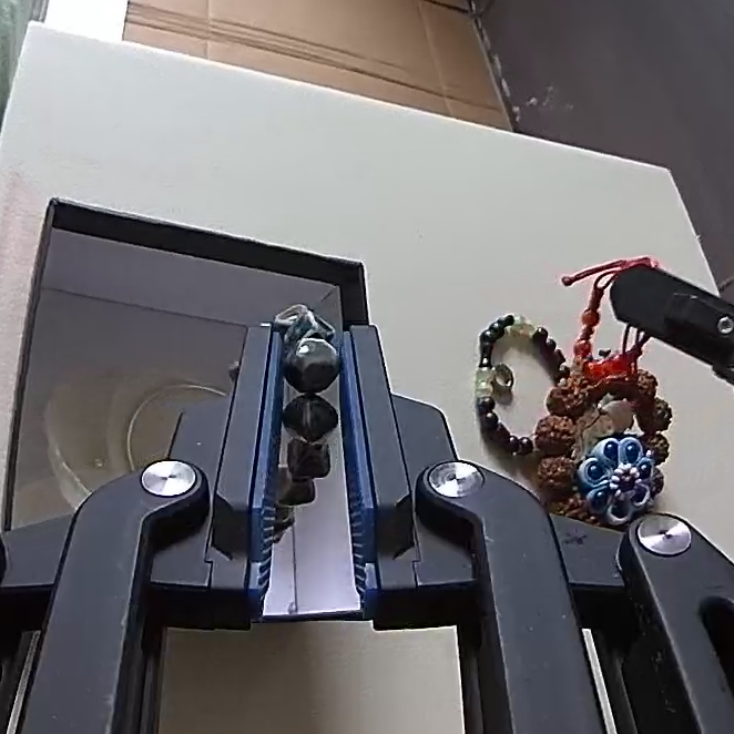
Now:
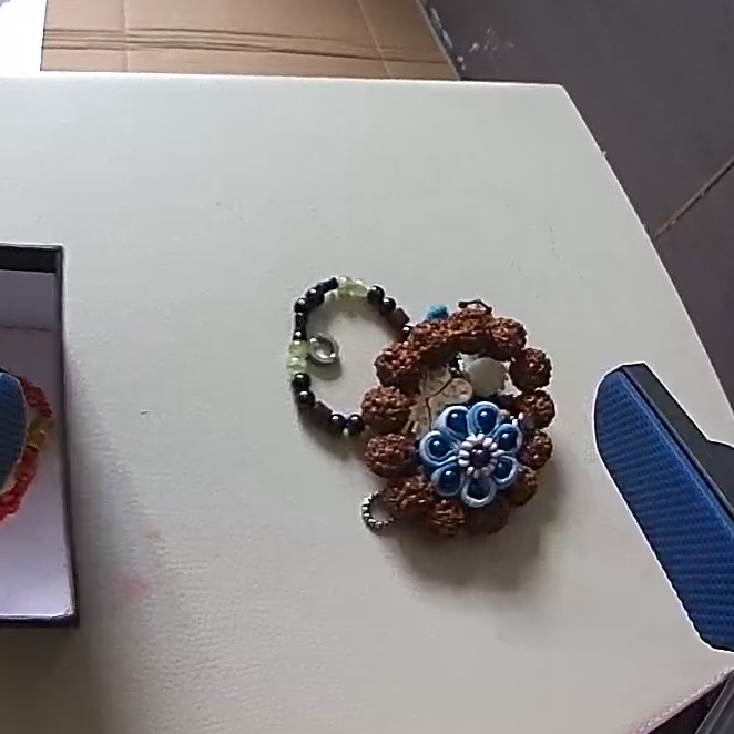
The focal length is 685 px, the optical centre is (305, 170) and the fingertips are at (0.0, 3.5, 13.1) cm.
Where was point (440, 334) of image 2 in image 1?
[604, 376]
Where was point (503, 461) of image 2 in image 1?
[641, 488]
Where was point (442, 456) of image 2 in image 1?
[597, 479]
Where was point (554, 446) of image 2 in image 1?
[665, 480]
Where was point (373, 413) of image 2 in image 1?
[549, 437]
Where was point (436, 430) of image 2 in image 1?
[594, 457]
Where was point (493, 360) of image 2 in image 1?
[627, 403]
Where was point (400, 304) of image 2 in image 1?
[558, 346]
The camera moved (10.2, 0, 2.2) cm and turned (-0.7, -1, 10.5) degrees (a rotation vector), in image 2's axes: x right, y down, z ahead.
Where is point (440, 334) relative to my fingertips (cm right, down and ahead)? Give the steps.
Same point in image 1: (604, 376)
Lens distortion: too large to triangulate
Estimated depth ≈ 25.5 cm
Right of the camera ≈ 5.2 cm
Down from the camera ≈ 6.3 cm
From the fingertips = (right, down, depth) - fingertips = (5.2, 6.3, 25.5) - (0.0, 3.5, 13.1) = (5.2, 2.8, 12.4) cm
Between the fingers? no
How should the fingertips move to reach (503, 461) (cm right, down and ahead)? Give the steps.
Same point in image 1: (641, 488)
Lens distortion: too large to triangulate
Estimated depth ≈ 22.9 cm
Right of the camera ≈ 7.3 cm
Down from the camera ≈ 10.8 cm
From the fingertips = (right, down, depth) - fingertips = (7.3, 10.8, 22.9) - (0.0, 3.5, 13.1) = (7.3, 7.3, 9.8) cm
Between the fingers? no
